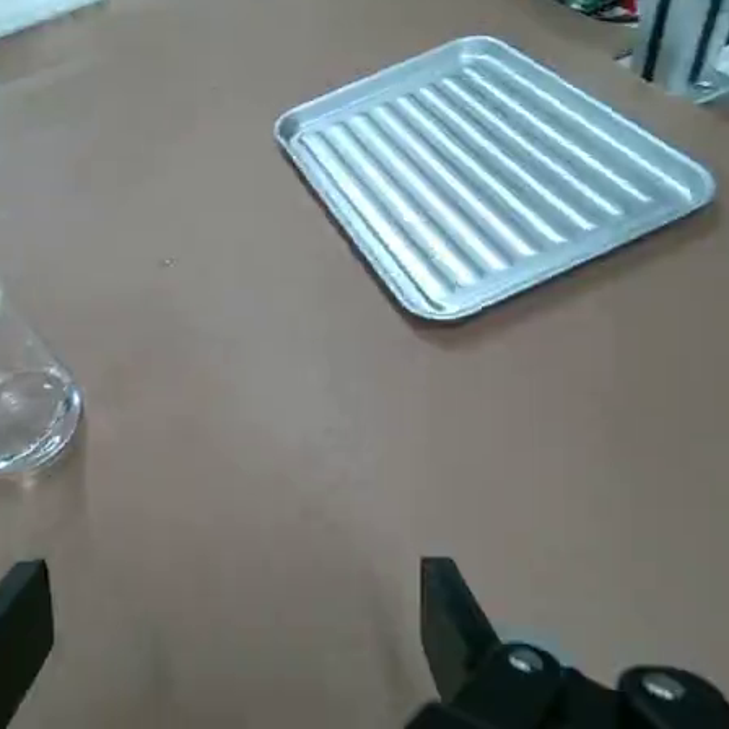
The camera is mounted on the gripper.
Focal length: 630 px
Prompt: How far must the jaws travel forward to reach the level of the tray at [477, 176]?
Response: About 28.1 centimeters

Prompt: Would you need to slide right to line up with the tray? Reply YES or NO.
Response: YES

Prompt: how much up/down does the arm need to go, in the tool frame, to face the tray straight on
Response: 13.3 centimeters up

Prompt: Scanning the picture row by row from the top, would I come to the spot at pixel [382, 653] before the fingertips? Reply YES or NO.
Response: NO

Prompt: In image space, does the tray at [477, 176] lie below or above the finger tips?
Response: Above

